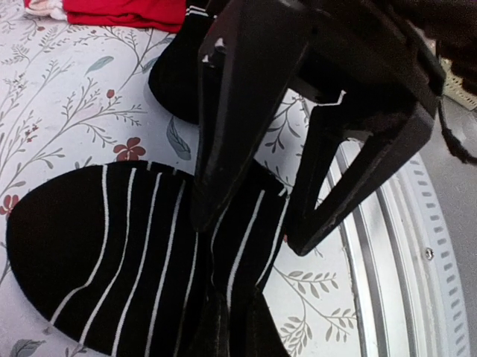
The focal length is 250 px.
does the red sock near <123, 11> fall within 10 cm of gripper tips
No
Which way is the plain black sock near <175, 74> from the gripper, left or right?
Left
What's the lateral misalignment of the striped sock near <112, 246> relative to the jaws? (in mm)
Left 52 mm
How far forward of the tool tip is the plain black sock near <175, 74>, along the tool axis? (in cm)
10.1 cm
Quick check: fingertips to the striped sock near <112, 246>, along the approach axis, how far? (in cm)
1.0 cm
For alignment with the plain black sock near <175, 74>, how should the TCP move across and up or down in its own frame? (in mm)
Left 40 mm, up 80 mm
